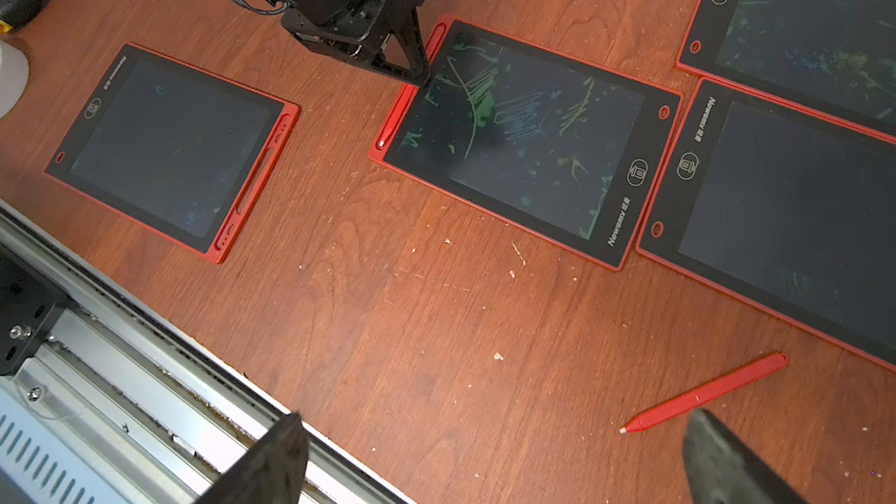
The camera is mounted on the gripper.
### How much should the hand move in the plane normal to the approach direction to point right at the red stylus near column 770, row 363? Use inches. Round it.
7 in to the right, then 5 in down.

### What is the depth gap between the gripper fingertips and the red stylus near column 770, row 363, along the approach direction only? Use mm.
About 143 mm.

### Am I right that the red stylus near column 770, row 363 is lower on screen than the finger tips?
No.

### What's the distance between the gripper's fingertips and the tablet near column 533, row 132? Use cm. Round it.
About 27 cm.

